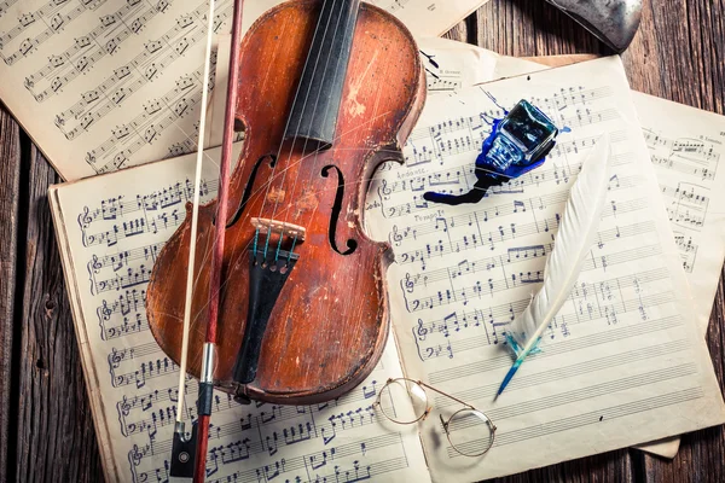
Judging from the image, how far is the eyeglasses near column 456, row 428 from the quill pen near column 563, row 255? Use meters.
about 0.180 m
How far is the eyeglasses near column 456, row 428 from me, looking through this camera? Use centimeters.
about 87.6 cm
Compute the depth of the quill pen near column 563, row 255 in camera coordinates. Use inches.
about 34.3 in
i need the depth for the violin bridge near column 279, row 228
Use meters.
about 0.775 m
